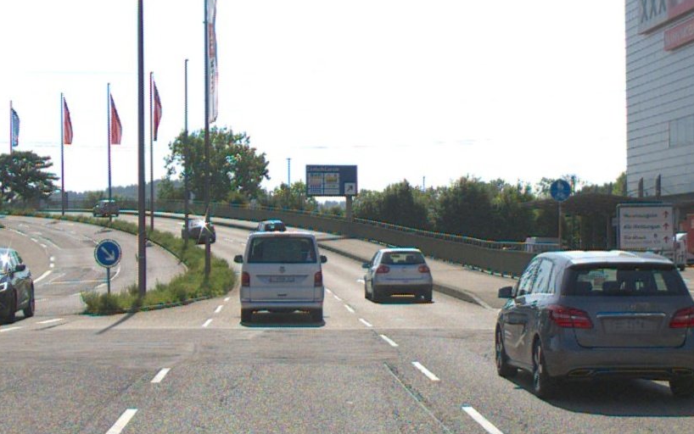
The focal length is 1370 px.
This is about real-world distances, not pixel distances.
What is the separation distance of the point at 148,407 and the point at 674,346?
208 inches

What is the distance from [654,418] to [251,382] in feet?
16.6

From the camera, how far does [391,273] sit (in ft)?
126

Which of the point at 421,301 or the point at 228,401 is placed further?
the point at 421,301

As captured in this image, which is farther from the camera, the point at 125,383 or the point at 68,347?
the point at 68,347

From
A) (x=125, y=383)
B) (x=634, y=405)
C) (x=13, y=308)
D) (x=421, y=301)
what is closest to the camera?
(x=634, y=405)

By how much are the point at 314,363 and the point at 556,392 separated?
16.3 ft

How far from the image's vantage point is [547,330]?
14.7 m

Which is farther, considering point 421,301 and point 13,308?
point 421,301

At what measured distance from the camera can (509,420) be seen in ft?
40.4

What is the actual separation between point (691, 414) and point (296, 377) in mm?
5190

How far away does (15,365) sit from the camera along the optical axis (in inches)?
707

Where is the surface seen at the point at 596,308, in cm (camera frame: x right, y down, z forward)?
(253, 89, 1391)

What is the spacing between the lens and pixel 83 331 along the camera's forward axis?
25.3 meters

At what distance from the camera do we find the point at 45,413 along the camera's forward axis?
41.5ft

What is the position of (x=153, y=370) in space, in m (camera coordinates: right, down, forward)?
(-2.46, 1.85, 17.31)

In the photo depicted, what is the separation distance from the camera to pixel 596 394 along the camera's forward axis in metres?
14.4

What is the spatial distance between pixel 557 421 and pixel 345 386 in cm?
357

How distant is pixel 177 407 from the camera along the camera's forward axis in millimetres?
13388

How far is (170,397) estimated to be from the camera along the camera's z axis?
1414 centimetres

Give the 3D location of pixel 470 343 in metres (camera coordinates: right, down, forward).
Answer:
(2.00, 1.95, 22.11)

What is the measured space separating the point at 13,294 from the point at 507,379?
1779 cm

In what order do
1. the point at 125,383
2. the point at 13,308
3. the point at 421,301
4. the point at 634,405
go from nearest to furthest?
the point at 634,405 < the point at 125,383 < the point at 13,308 < the point at 421,301
